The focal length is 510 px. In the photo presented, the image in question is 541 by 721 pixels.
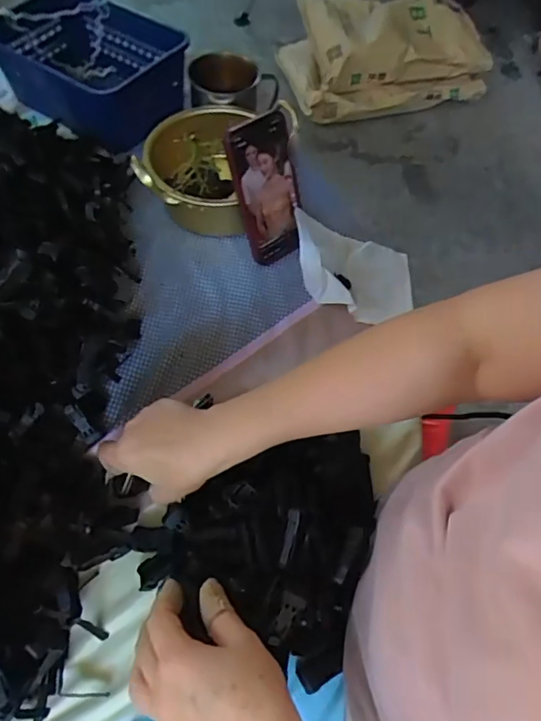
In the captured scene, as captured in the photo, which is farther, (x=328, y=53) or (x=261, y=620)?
(x=328, y=53)

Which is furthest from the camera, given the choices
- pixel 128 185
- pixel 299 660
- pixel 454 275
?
pixel 454 275

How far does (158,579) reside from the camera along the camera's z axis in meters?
0.427

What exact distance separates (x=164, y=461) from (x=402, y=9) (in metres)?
2.358

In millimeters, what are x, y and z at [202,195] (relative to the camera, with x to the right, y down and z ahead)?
(-80, -196, 606)

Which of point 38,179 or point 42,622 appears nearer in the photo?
point 42,622

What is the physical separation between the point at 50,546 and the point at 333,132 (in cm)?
200.2

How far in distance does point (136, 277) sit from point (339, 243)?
0.812ft

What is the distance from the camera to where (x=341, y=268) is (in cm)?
61.1

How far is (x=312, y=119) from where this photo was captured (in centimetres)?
203.4

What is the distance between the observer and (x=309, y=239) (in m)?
0.588

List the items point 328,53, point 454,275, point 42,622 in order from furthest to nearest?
1. point 328,53
2. point 454,275
3. point 42,622

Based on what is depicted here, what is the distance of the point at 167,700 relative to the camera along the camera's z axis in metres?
0.293

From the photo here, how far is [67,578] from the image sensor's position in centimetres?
43.1

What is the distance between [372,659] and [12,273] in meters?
0.386

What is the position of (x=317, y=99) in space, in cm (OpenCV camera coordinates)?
(18.2, -101.9, 199.5)

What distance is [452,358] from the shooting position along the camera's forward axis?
1.106ft

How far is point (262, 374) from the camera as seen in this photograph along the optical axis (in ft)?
1.802

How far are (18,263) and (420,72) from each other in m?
2.257

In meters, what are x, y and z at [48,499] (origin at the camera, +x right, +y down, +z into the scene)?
(-0.197, 0.124, 0.458)

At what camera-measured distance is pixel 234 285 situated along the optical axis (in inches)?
24.31

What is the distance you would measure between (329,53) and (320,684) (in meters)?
2.327

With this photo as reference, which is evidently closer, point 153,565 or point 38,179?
point 153,565
